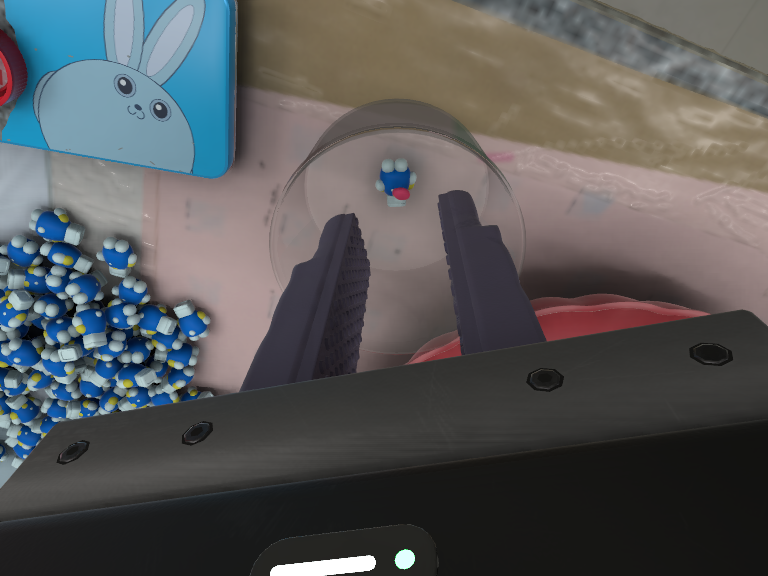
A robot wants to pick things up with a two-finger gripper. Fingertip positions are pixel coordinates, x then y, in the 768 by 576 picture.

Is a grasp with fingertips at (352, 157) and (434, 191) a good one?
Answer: Yes

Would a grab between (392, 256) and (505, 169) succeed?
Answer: No

